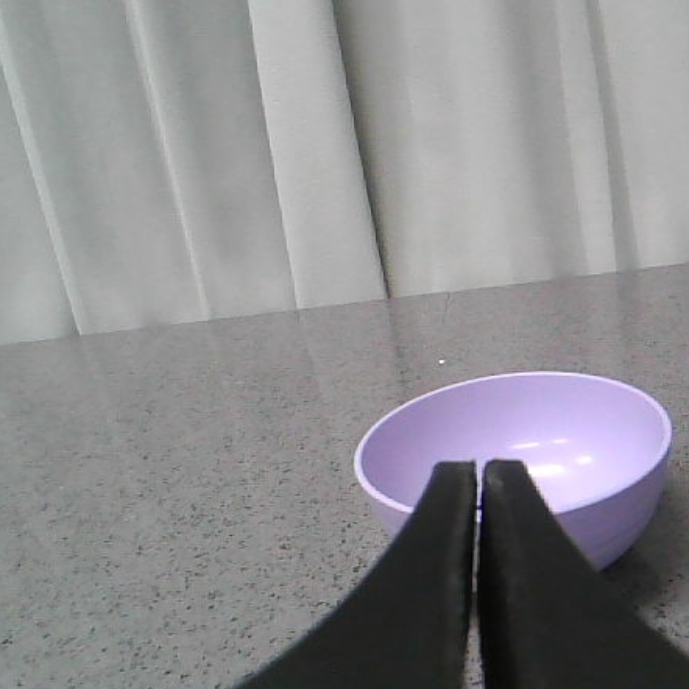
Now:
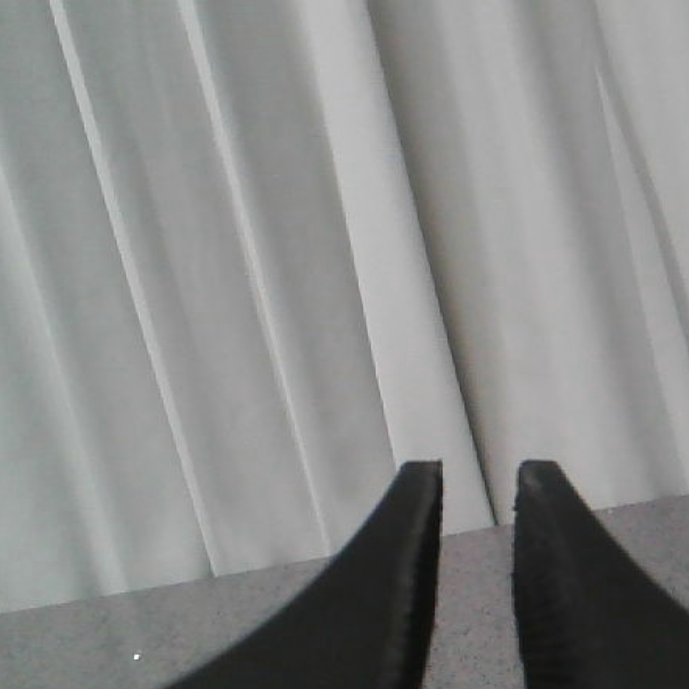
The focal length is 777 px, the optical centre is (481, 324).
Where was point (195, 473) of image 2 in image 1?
[59, 220]
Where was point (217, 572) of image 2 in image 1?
[82, 332]
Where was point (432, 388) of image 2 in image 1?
[328, 143]
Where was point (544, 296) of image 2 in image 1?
[457, 52]
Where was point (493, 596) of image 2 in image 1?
[376, 345]
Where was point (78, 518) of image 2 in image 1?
out of view
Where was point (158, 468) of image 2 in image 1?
[17, 215]
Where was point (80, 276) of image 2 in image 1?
out of view
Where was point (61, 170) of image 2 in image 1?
out of view
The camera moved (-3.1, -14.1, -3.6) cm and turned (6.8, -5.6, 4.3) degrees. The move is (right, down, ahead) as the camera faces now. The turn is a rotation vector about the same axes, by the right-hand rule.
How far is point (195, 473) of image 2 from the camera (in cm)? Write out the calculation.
In image 1: (59, 220)
Lens distortion: small
Without the rotation = (59, 220) rotated by (-6.8, 5.6, -4.3) degrees = (152, 343)
Disparity in y = 343 - 473 = -130 px
Pixels from centre = 343 - 324 = 19 px
Depth = (focal length · move down - pixels from centre · move ahead) / disparity = (777 · (-14.1) - 19 · (-3.6)) / (-130) = (-10955.7 - (-68.4)) / (-130) = -10887.3 / (-130) = 83.7 cm
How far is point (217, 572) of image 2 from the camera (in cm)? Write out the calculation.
In image 1: (82, 332)
Lens distortion: small
Without the rotation = (82, 332) rotated by (-6.8, 5.6, -4.3) degrees = (175, 449)
Disparity in y = 449 - 572 = -123 px
Pixels from centre = 449 - 324 = 125 px
Depth = (focal length · move down - pixels from centre · move ahead) / disparity = (777 · (-14.1) - 125 · (-3.6)) / (-123) = (-10955.7 - (-450)) / (-123) = -10505.7 / (-123) = 85.4 cm
